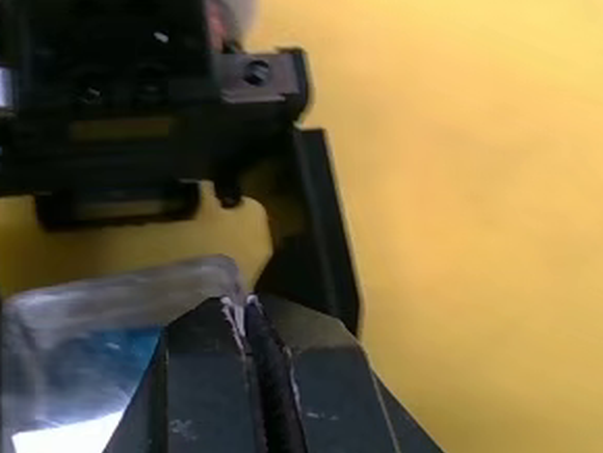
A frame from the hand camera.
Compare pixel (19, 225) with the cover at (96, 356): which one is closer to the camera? cover at (96, 356)
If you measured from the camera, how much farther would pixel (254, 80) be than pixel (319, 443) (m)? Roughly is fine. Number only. 0.09
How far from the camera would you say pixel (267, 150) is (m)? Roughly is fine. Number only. 0.17
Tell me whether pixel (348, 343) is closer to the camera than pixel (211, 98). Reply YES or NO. YES
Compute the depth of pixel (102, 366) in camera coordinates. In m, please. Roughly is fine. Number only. 0.12
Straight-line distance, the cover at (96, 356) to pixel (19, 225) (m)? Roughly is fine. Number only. 0.08
